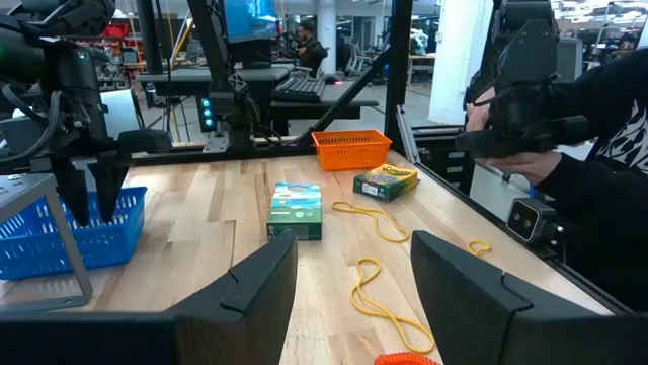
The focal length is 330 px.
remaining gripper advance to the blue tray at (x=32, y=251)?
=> Roughly 0.202 metres.
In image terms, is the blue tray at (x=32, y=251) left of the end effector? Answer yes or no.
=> Yes
